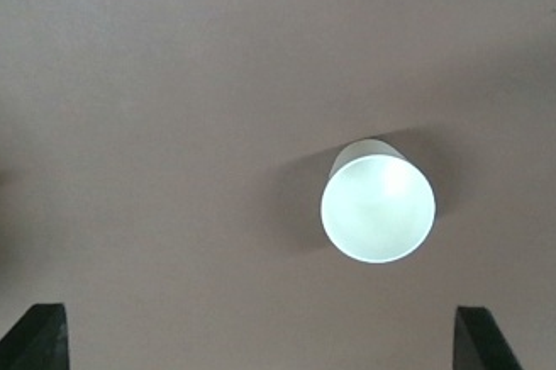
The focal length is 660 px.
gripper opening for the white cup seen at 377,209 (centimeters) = 8
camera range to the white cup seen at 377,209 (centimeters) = 44
